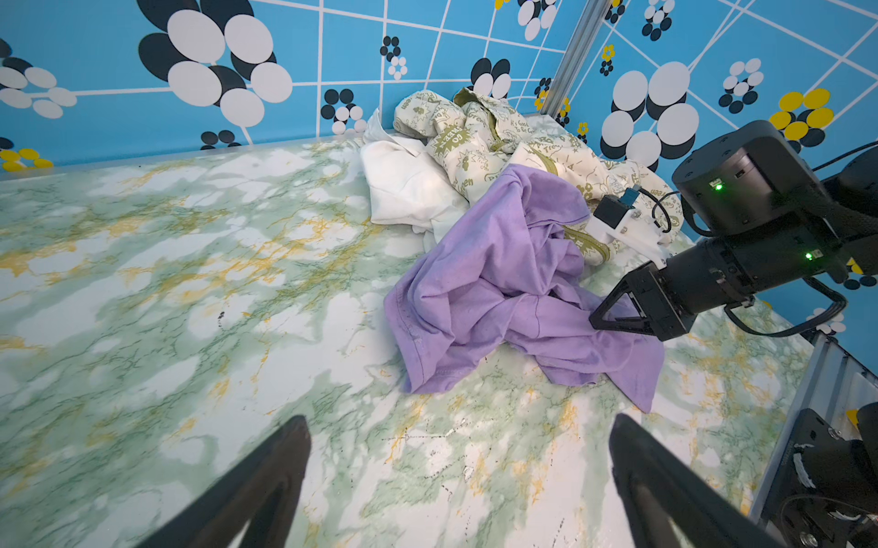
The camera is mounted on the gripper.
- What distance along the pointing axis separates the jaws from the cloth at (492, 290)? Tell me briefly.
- 22.5 centimeters ahead.
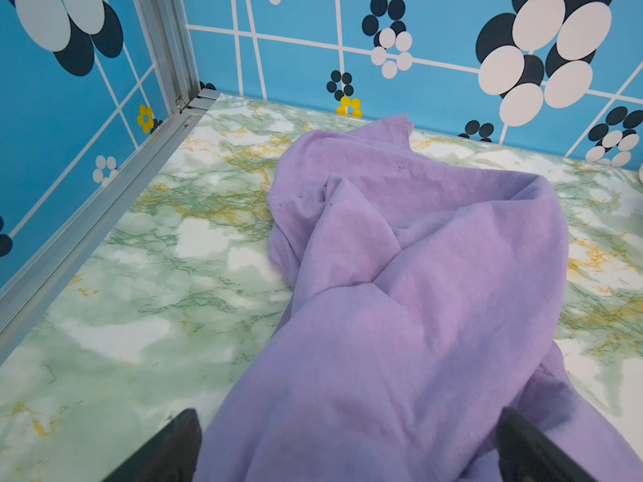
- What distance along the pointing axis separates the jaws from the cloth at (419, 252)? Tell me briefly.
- 12.2 centimeters ahead.
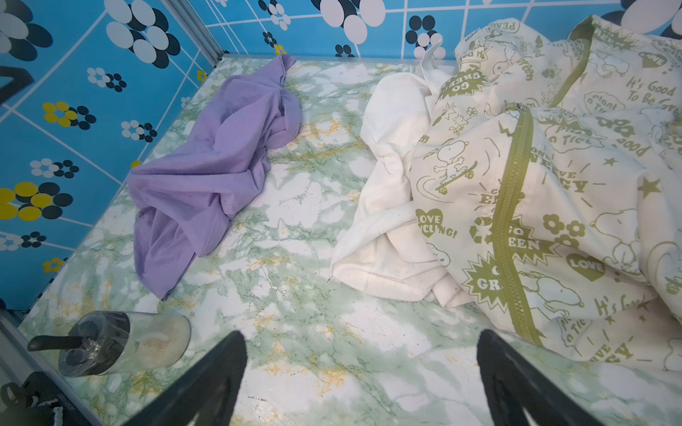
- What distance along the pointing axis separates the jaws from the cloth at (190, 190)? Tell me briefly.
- 31.5 centimeters ahead.
